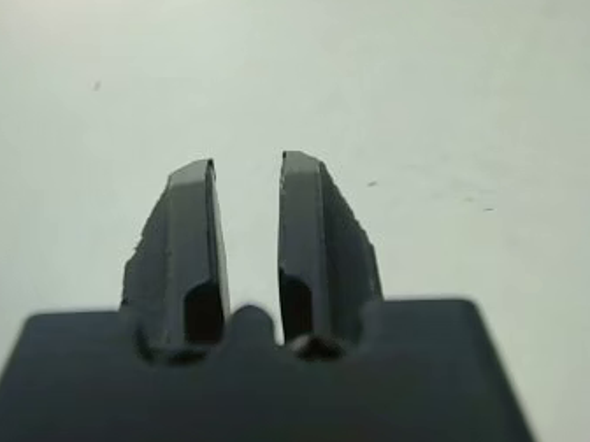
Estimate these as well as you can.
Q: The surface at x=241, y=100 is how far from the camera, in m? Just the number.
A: 0.277
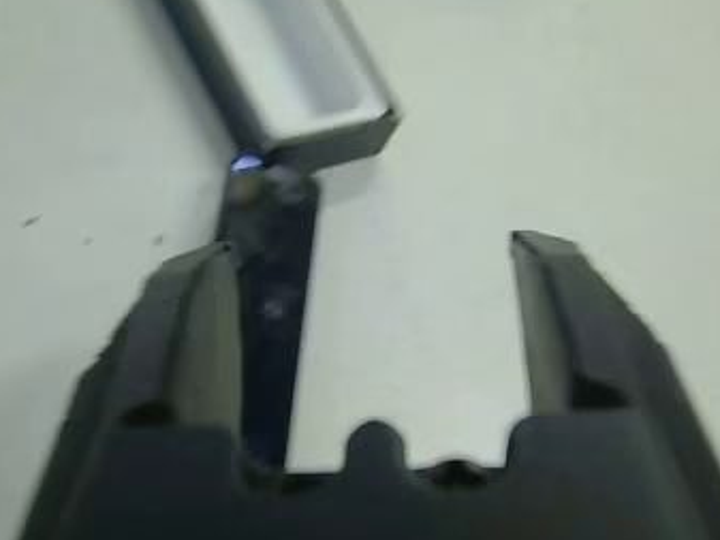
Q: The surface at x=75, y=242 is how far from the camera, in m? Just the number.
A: 0.170
